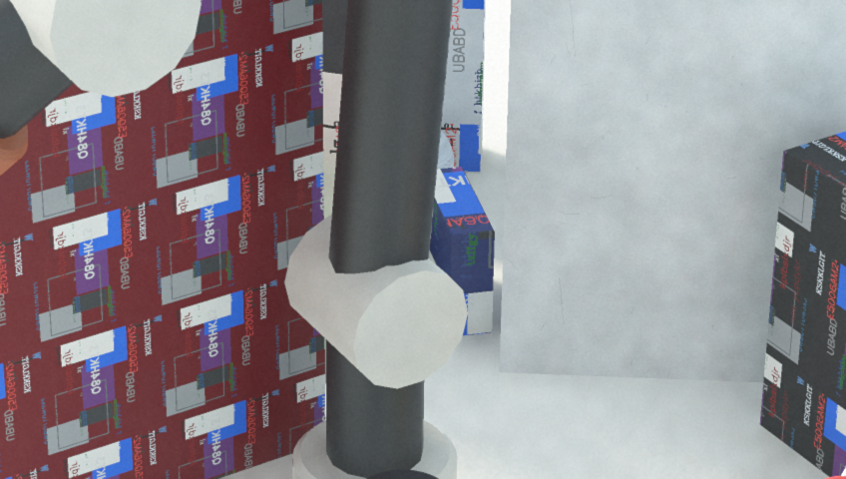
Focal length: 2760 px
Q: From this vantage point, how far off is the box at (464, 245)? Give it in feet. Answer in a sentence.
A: The estimated depth of the box at (464, 245) from the camera is 5.3 feet.
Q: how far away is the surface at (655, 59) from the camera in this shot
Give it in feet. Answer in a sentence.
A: By my estimate, the surface at (655, 59) is 4.9 feet from the camera.
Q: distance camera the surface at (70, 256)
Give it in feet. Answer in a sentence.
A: The scene depth at the surface at (70, 256) is 4.5 feet.
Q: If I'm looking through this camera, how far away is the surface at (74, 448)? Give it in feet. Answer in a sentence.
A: Measured from the camera, the surface at (74, 448) is 4.7 feet away.
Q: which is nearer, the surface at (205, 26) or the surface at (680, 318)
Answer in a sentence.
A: Looking at the surface at (205, 26) and the surface at (680, 318), what sits nearer the lens is the surface at (205, 26).
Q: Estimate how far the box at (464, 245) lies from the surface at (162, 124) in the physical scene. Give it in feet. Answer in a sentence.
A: The real-world distance between the surface at (162, 124) and the box at (464, 245) is approximately 0.9 feet.
